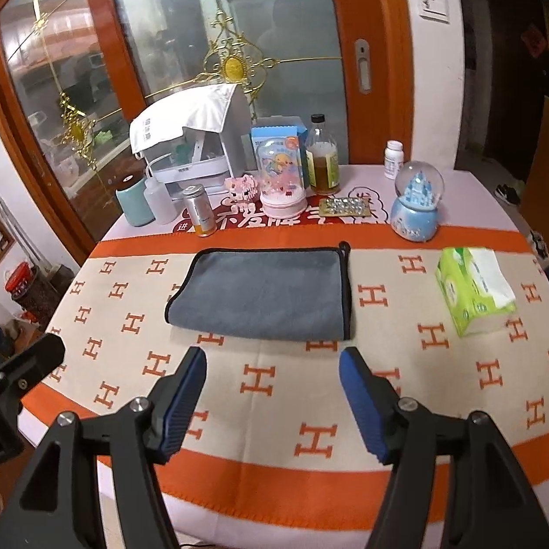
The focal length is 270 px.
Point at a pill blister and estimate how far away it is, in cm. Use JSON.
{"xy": [345, 207], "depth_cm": 57.5}
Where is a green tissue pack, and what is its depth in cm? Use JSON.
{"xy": [474, 291], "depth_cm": 31.0}
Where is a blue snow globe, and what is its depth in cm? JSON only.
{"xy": [415, 208], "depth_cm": 43.1}
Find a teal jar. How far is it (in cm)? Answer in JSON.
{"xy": [133, 201], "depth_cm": 63.2}
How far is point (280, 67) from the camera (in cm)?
56.3
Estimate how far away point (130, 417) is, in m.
0.071
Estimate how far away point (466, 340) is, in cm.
32.7
